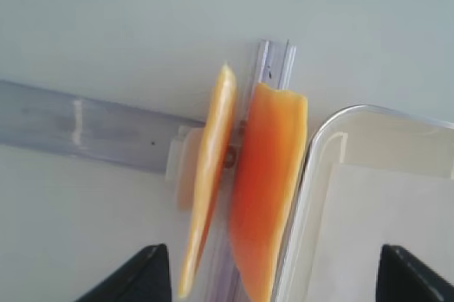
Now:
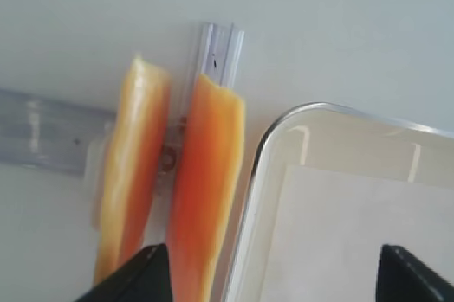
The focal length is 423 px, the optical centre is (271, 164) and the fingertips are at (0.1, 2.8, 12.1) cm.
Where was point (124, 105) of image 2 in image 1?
[214, 101]
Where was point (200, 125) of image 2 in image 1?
[260, 124]
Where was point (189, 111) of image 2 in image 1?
[248, 115]
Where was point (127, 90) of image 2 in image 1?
[218, 89]
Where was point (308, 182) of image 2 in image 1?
[352, 179]
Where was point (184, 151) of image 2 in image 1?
[244, 149]
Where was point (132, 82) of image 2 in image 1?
[221, 83]
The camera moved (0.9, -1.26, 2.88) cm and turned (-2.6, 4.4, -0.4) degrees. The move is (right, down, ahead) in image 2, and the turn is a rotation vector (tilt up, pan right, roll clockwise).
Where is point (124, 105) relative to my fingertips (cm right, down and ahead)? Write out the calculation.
Match in image 1: (214, 101)
Lens distortion: small
Without the rotation = (214, 101) rotated by (2.6, -4.4, 0.4) degrees = (180, 80)
Shift in x = 180 - 124 = 56 px
Pixels from centre = 180 - 271 = -91 px
Depth = (focal length * move right - pixels from centre * move ahead) / shift = (423 * 0.9 - (-91) * 2.88) / 56 = (380.7 - (-262.08)) / 56 = 642.78 / 56 = 11.5 cm
Right of the camera = (x - centre x) * depth / focal length = (124 - 271) * 11.5 / 423 = -4.0 cm
Down from the camera = (y - centre y) * depth / focal length = (105 - 164) * 11.5 / 423 = -1.6 cm
Offset = (right, down, depth) - fingertips = (-4.0, -1.6, 11.5) - (0.1, 2.8, 12.1) = (-4.1, -4.4, -0.6) cm
Would the fingertips close on that exact spot? no
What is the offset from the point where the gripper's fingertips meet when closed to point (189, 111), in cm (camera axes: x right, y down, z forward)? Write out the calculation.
Match in image 1: (248, 115)
Lens distortion: small
Without the rotation = (248, 115) rotated by (2.6, -4.4, 0.4) degrees = (215, 95)
Shift in x = 215 - 189 = 26 px
Pixels from centre = 215 - 271 = -56 px
Depth = (focal length * move right - pixels from centre * move ahead) / shift = (423 * 0.9 - (-56) * 2.88) / 26 = (380.7 - (-161.28)) / 26 = 541.98 / 26 = 20.8 cm
Right of the camera = (x - centre x) * depth / focal length = (189 - 271) * 20.8 / 423 = -4.0 cm
Down from the camera = (y - centre y) * depth / focal length = (111 - 164) * 20.8 / 423 = -2.6 cm
Offset = (right, down, depth) - fingertips = (-4.0, -2.6, 20.8) - (0.1, 2.8, 12.1) = (-4.1, -5.4, 8.7) cm
Would the fingertips close on that exact spot? no
